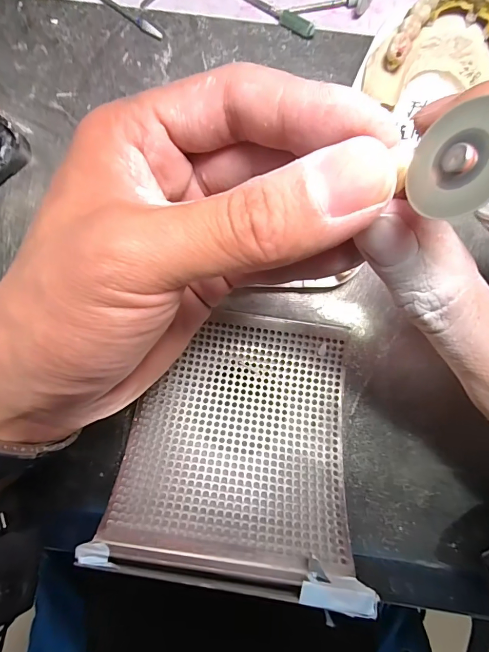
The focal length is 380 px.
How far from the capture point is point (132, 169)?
0.101 metres

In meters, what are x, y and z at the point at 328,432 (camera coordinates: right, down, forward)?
(0.039, 0.051, 0.180)

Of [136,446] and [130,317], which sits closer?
[130,317]

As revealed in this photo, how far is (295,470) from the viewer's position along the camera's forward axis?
0.557 feet

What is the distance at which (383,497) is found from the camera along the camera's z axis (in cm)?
20.0

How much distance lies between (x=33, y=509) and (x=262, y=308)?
0.151 metres

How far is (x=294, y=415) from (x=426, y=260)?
0.359 ft

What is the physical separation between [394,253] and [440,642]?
0.517 metres

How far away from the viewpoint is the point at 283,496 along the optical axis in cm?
16.2

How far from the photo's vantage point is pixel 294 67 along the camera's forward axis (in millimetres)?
197

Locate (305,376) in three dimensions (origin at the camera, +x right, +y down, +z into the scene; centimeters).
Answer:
(3.0, 2.5, 18.8)

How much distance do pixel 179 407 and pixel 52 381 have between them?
0.283ft

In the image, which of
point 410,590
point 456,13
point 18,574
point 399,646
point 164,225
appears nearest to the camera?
point 164,225

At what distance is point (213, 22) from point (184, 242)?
18.0 centimetres

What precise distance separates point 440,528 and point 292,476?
0.095 metres

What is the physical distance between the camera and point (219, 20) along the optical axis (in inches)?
7.75

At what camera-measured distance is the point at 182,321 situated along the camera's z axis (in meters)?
0.142

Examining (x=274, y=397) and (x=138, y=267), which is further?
(x=274, y=397)

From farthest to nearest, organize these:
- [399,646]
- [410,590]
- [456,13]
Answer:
[399,646] > [410,590] > [456,13]

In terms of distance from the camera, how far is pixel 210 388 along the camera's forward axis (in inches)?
7.23

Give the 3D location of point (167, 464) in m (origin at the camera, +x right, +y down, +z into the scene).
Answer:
(-0.035, 0.061, 0.165)

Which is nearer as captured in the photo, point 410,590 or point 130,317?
point 130,317

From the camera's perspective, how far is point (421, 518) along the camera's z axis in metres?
0.200
